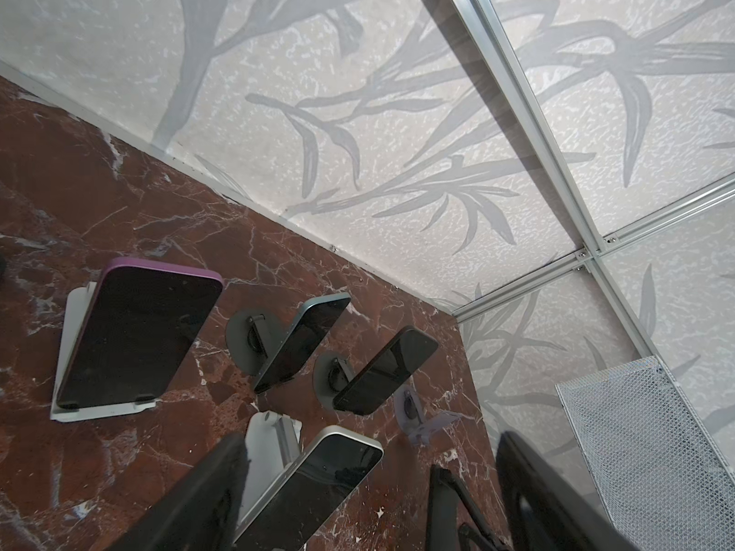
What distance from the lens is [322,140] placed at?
1.529 feet

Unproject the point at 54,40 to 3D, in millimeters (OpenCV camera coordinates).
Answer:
(-336, -237, 338)

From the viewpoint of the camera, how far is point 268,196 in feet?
1.739

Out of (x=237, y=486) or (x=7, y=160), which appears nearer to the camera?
(x=237, y=486)

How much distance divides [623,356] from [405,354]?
0.568 m

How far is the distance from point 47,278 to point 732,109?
94.4 centimetres

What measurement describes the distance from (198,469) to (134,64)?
457 mm

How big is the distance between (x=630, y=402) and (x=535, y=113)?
1.806 ft

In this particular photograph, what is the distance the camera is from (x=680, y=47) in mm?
412

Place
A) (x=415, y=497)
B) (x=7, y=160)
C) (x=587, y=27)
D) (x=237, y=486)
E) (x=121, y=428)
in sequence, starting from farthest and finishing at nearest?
(x=415, y=497)
(x=587, y=27)
(x=7, y=160)
(x=121, y=428)
(x=237, y=486)

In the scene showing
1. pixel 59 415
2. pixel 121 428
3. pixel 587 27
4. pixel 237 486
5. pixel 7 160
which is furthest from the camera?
pixel 587 27

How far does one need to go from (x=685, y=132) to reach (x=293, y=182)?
2.217ft

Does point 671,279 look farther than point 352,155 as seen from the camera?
Yes

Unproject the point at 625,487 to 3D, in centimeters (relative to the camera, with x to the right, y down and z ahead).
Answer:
(48.9, 37.5, 57.7)

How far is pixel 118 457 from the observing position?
26.3cm

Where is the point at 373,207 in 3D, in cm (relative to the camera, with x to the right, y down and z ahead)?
(1.2, -12.0, 58.1)

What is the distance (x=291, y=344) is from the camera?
0.335m

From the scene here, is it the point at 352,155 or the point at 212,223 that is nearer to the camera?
the point at 212,223

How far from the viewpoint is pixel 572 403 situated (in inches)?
24.47

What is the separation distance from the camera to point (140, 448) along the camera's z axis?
0.276 m

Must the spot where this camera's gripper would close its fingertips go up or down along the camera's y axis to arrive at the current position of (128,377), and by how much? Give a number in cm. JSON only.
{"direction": "down", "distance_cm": 2.5}

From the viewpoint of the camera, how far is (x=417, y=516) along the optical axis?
471 mm

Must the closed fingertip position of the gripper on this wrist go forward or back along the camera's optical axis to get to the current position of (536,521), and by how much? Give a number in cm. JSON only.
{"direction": "back", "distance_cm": 2.2}

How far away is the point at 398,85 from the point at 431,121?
0.245 feet

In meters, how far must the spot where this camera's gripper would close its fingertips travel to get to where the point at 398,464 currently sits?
0.459

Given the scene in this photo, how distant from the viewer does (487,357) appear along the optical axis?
33.70 inches

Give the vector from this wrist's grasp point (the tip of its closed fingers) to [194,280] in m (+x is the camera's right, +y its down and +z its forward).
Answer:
(-0.121, -0.048, 0.123)
